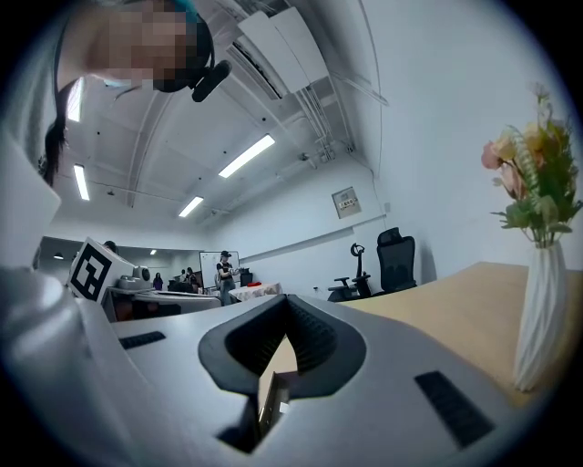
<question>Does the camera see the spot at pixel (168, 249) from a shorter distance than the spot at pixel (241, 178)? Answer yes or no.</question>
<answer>no</answer>
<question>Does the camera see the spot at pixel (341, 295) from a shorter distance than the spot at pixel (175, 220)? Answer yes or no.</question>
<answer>yes</answer>
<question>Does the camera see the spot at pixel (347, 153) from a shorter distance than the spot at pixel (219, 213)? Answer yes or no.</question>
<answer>yes</answer>
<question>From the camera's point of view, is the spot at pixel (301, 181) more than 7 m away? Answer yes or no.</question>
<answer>no</answer>
